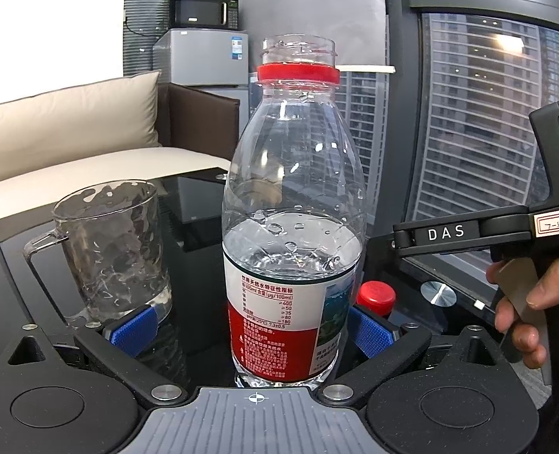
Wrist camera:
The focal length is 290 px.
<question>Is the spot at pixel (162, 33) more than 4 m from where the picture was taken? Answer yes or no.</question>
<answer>no</answer>
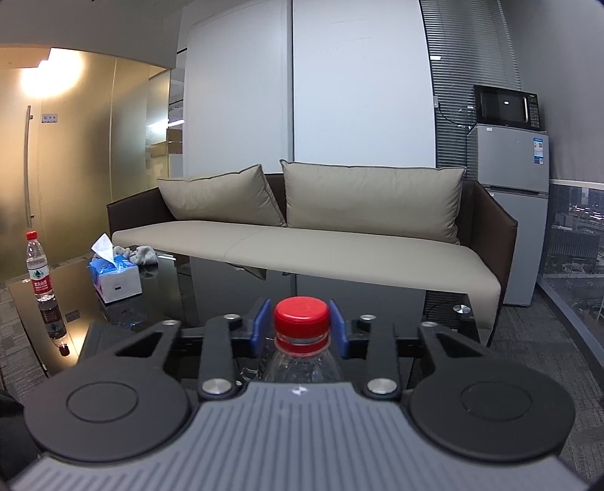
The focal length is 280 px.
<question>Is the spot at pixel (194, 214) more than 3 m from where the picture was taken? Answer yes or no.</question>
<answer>no</answer>
